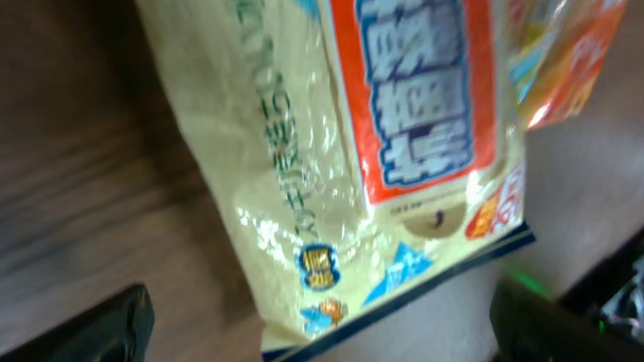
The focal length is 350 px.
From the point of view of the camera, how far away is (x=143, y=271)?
118mm

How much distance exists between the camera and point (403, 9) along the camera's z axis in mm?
79

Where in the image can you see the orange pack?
(568, 50)

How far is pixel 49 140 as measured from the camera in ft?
0.292

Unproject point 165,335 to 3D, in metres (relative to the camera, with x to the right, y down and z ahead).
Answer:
(-0.061, 0.060, 0.134)

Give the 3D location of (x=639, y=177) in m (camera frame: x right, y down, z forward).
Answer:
(0.308, -0.003, 0.328)

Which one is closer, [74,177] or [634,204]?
[74,177]

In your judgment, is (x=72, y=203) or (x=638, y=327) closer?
(x=72, y=203)

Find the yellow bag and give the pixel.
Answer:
(354, 167)

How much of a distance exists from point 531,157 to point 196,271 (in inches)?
7.96

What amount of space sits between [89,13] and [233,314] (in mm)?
117

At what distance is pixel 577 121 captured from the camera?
0.221m

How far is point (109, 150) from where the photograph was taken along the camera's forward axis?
97 millimetres

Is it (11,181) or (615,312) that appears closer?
(11,181)

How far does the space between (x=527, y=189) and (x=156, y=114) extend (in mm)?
225

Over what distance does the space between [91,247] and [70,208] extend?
0.049ft

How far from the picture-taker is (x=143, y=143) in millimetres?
100

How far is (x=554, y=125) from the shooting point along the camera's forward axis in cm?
20.8

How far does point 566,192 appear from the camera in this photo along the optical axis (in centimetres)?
26.0
